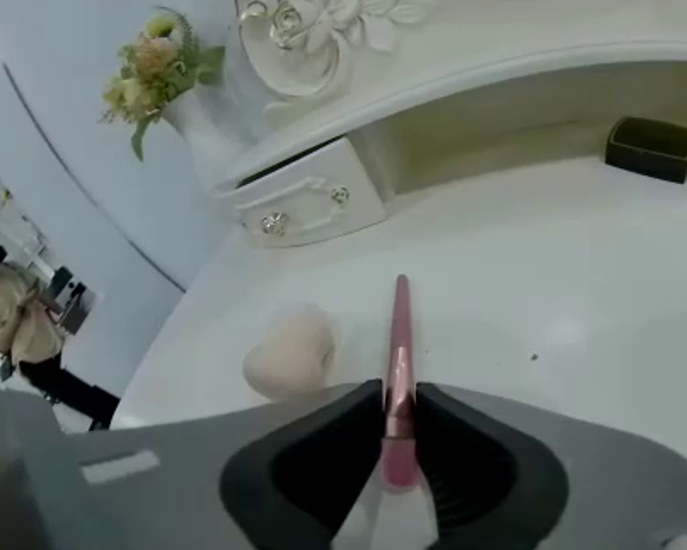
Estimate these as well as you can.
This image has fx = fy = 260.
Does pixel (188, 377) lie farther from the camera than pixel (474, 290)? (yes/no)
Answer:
Yes
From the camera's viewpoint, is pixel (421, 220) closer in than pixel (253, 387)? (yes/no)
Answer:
No
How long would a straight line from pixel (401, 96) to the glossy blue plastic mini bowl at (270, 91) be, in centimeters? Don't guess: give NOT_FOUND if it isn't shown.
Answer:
NOT_FOUND
